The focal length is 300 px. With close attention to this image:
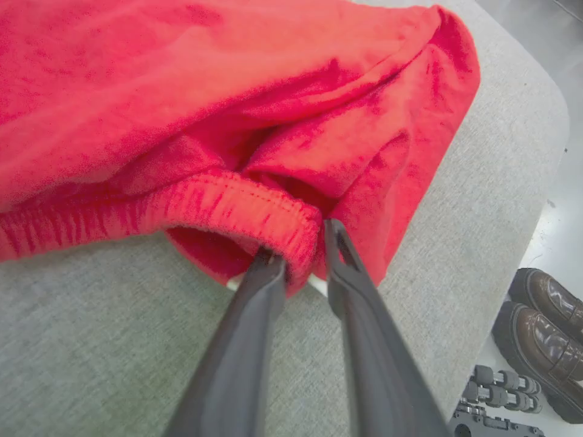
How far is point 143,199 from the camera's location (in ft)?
0.380

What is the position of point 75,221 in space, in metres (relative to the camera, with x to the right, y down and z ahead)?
(-0.082, 0.001, 0.112)

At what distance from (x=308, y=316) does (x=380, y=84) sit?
11.9cm

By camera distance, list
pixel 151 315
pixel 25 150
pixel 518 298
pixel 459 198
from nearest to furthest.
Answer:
pixel 25 150 < pixel 151 315 < pixel 459 198 < pixel 518 298

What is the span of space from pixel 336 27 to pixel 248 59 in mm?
68

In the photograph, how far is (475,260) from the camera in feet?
0.652

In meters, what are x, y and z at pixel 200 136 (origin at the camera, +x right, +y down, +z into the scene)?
(-0.035, -0.032, 0.114)

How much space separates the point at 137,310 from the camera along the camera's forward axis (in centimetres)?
11.8

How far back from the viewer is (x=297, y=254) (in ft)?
0.309

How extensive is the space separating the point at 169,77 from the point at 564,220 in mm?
1107

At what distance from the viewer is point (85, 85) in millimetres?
117

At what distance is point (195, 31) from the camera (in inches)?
5.25

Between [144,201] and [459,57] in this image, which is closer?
[144,201]

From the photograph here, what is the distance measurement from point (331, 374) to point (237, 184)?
9.9 cm

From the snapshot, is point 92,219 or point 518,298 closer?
point 92,219

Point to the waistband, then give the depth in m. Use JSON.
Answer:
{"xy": [222, 206], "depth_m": 0.102}

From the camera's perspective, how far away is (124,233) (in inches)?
4.71

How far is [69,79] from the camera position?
11.6cm
